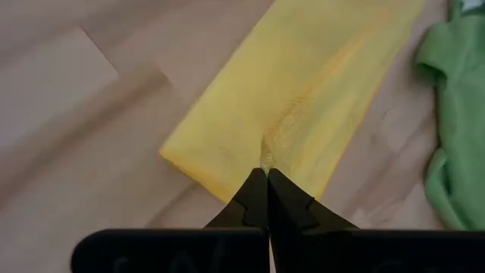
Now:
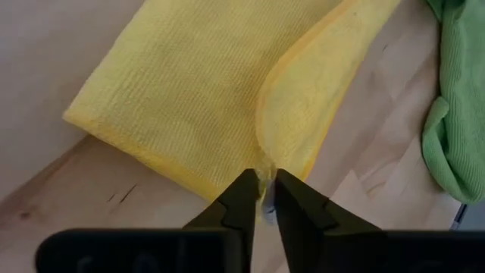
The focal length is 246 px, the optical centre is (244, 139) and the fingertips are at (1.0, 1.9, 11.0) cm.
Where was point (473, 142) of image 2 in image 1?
[474, 187]
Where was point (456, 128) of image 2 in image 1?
[456, 174]
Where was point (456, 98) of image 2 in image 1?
[454, 150]
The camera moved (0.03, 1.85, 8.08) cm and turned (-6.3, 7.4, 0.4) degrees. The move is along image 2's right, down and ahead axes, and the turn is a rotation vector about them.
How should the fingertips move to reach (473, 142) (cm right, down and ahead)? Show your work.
Same point in image 1: (474, 187)
Lens distortion: small
With the camera's turn undone = (474, 187) rotated by (6.3, -7.4, -0.4) degrees = (418, 155)
Shift in x = 418 − 473 = -55 px
Pixels from centre = 418 − 244 = 174 px
Depth = (focal length × move right − pixels from centre × move ahead) ÷ shift = (246 × 0.03 − 174 × 8.08) ÷ (-55) = (7.38 − 1405.92) ÷ (-55) = -1398.54 ÷ (-55) = 25.4 cm
Right of the camera ≈ 24.0 cm
Down from the camera ≈ 0.4 cm
Offset = (right, down, depth) − fingertips = (24.0, 0.4, 25.4) − (1.0, 1.9, 11.0) = (23.0, -1.5, 14.4) cm
Between the fingers? no
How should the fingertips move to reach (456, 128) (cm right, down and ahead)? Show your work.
Same point in image 1: (456, 174)
Lens distortion: small
With the camera's turn undone = (456, 174) rotated by (6.3, -7.4, -0.4) degrees = (405, 144)
Shift in x = 405 − 456 = -51 px
Pixels from centre = 405 − 244 = 161 px
Depth = (focal length × move right − pixels from centre × move ahead) ÷ shift = (246 × 0.03 − 161 × 8.08) ÷ (-51) = (7.38 − 1300.88) ÷ (-51) = -1293.5 ÷ (-51) = 25.4 cm
Right of the camera ≈ 22.3 cm
Down from the camera ≈ -1.1 cm
Offset = (right, down, depth) − fingertips = (22.3, -1.1, 25.4) − (1.0, 1.9, 11.0) = (21.3, -3.0, 14.4) cm
Between the fingers? no
